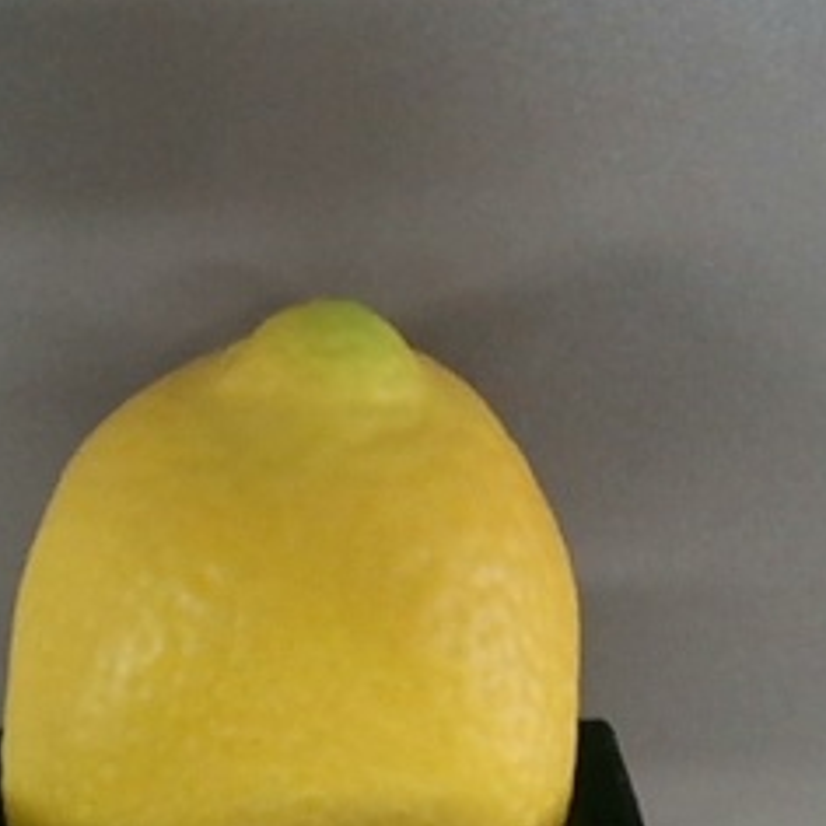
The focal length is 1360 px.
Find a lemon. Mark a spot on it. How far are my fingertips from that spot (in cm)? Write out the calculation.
Where the fingertips would meet: at (297, 785), depth: about 16.4 cm
Lemon: at (295, 663), depth: about 12.8 cm
Forward = object depth - fingertip depth = 12.8 - 16.4 = -3.6 cm
Right of the fingertips: about 0.2 cm
Down from the fingertips: about -2.5 cm
Distance = sqrt(forward^2 + right^2 + down^2) = sqrt((-3.6)^2 + 0.2^2 + (-2.5)^2) = 4.4 cm
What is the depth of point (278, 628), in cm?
12.9
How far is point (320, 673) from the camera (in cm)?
12.8
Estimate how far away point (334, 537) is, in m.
0.133
